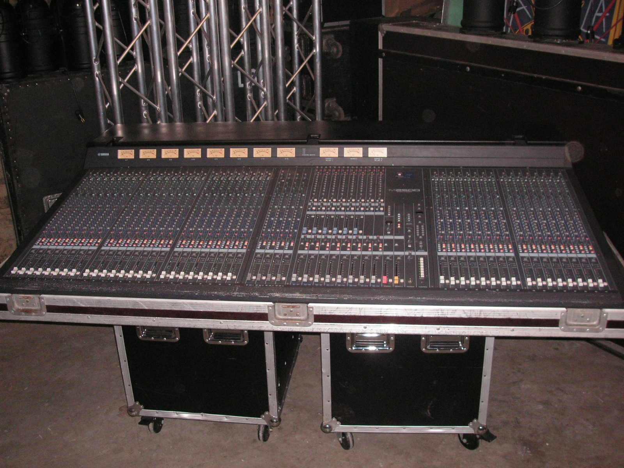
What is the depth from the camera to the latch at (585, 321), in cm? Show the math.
Edge pixels: (559, 319), (607, 320)
True size across the line of sight ≈ 11.6 cm
Size in pixels = √((607 − 559)² + (320 − 319)²) = 48 px
Focal length ≈ 680 px
Depth = focal length × true size / size in pixels = 680 × 11.6 / 48 = 164.3 cm
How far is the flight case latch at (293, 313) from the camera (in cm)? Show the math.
Edge pixels: (267, 314), (313, 316)
True size across the line of sight ≈ 11.8 cm
Size in pixels = √((313 − 267)² + (316 − 314)²) = 46 px
Depth = focal length × true size / size in pixels = 680 × 11.8 / 46 = 174.4 cm
